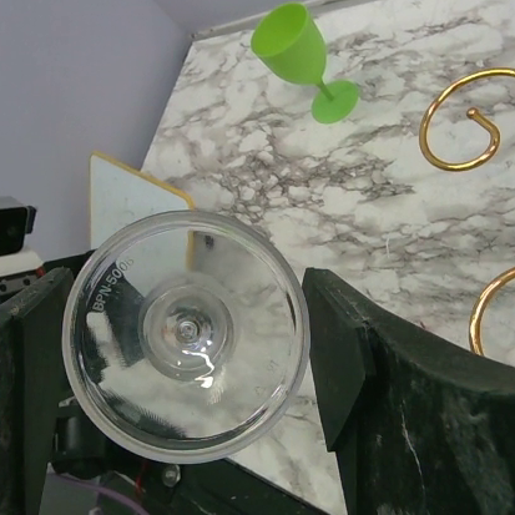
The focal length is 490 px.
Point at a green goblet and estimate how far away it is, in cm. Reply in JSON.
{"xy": [287, 40], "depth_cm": 64.4}
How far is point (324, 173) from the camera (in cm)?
69.1
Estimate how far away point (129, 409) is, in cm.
13.1
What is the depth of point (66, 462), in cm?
58.3
